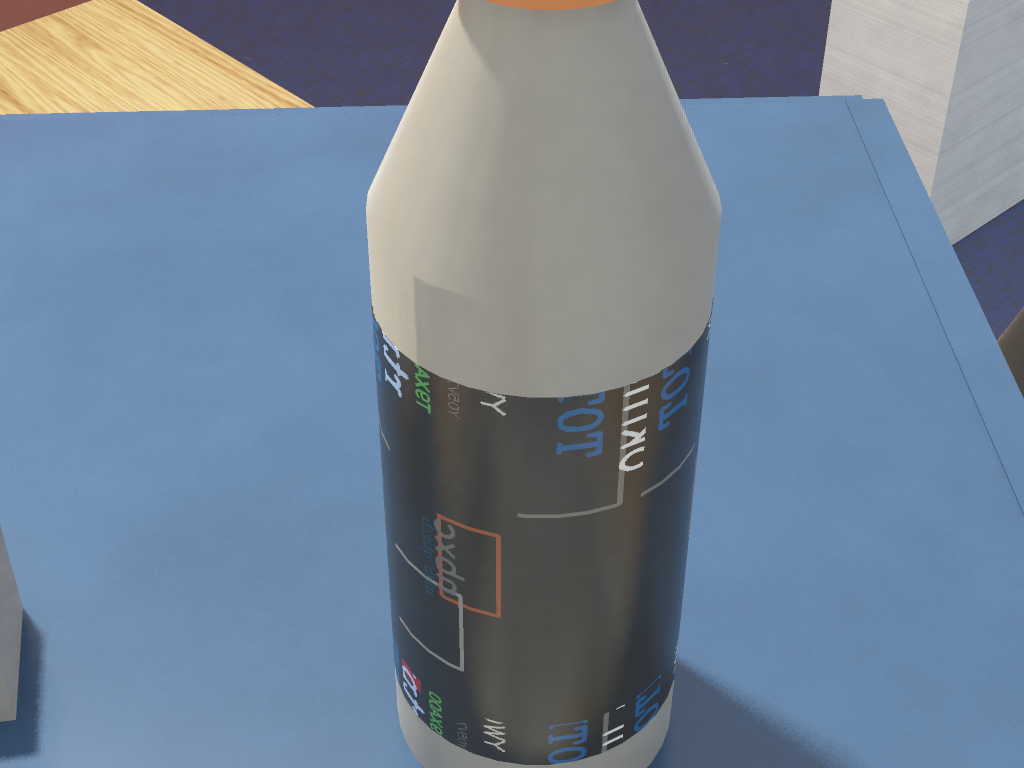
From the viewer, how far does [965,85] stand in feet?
7.12

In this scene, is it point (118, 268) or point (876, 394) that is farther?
point (118, 268)

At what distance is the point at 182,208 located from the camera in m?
0.48

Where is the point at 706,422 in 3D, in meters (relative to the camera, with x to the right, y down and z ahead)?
(0.049, 0.010, 0.403)

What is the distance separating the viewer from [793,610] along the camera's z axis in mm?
354

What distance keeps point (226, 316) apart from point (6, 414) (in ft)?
0.21

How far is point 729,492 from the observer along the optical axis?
383mm

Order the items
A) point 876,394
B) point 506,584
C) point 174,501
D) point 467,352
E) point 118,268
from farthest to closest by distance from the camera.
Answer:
point 118,268, point 876,394, point 174,501, point 506,584, point 467,352

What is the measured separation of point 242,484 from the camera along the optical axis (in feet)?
1.26

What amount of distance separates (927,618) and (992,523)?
0.04 metres

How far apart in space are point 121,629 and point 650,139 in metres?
0.18

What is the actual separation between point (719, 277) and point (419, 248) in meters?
0.22

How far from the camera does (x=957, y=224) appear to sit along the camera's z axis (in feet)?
7.73

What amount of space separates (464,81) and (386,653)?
15.3cm

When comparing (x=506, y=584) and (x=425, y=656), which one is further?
(x=425, y=656)

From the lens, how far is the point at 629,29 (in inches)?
9.08

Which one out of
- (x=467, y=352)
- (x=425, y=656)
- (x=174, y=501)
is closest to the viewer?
(x=467, y=352)

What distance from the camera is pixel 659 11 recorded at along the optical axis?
9.777 feet

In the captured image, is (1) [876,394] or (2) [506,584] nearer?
(2) [506,584]

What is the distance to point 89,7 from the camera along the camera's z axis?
4.319ft

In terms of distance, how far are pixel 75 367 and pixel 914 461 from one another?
215mm

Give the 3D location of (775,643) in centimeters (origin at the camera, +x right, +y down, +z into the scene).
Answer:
(5.7, 5.6, 34.6)

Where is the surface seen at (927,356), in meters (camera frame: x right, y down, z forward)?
(0.110, -0.007, 0.424)
